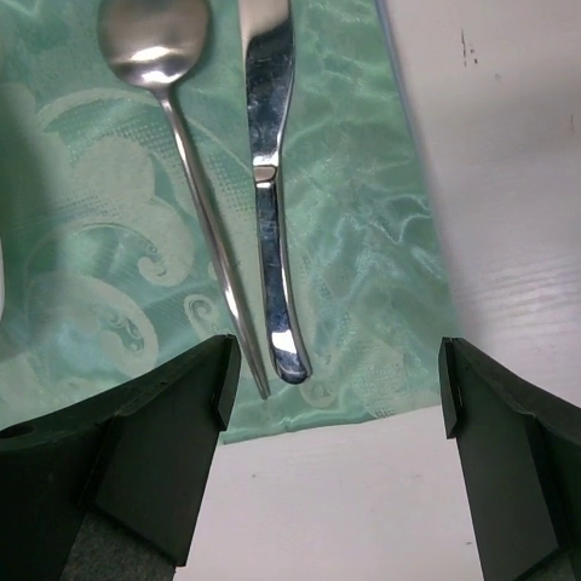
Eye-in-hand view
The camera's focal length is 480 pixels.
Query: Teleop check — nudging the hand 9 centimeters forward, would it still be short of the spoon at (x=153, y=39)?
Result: Yes.
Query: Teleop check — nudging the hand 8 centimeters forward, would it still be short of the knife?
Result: Yes.
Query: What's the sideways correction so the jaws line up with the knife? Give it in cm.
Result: 3.1 centimeters to the left.
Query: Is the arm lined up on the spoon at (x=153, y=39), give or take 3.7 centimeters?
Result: No.
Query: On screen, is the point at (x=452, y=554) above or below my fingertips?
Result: Below.
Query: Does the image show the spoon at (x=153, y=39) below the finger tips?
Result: No.
